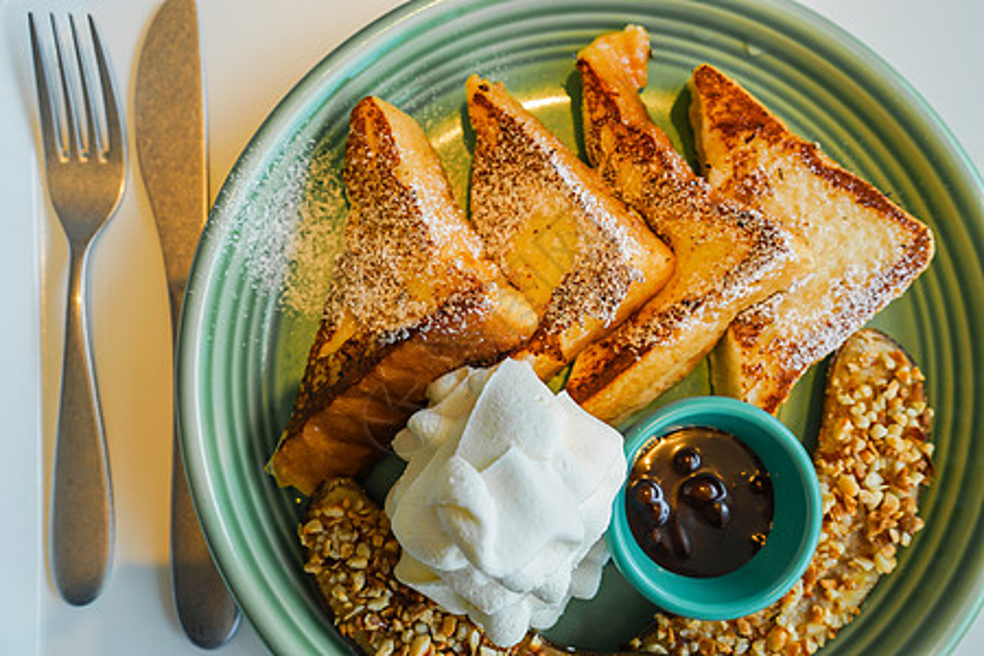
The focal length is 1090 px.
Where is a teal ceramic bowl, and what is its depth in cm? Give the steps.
Pixel: (783, 519)
Endpoints: (705, 617), (753, 407)
Size in pixels = sqrt((753 - 705)^2 + (617 - 407)^2) = 215 px
True size: about 6.6 cm
Depth = focal length * true size / size in pixels = 1090 * 6.6 / 215 = 33.5 cm
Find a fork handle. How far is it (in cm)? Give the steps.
Pixel: (82, 460)
Endpoints: (73, 246), (82, 604)
Size in pixels = sqrt((82 - 73)^2 + (604 - 246)^2) = 358 px
True size: about 12.4 cm
Depth = focal length * true size / size in pixels = 1090 * 12.4 / 358 = 37.8 cm
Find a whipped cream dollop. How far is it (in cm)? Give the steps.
Pixel: (504, 499)
Endpoints: (504, 361), (506, 646)
Size in pixels = sqrt((506 - 504)^2 + (646 - 361)^2) = 285 px
True size: about 8.2 cm
Depth = focal length * true size / size in pixels = 1090 * 8.2 / 285 = 31.4 cm
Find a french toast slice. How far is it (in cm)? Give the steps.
Pixel: (689, 228)
Endpoints: (637, 27), (685, 372)
Size in pixels = sqrt((685 - 637)^2 + (372 - 27)^2) = 348 px
True size: about 11.3 cm
Depth = focal length * true size / size in pixels = 1090 * 11.3 / 348 = 35.4 cm
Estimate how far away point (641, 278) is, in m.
0.35
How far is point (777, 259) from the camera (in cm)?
34.5
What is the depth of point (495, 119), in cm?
36.0
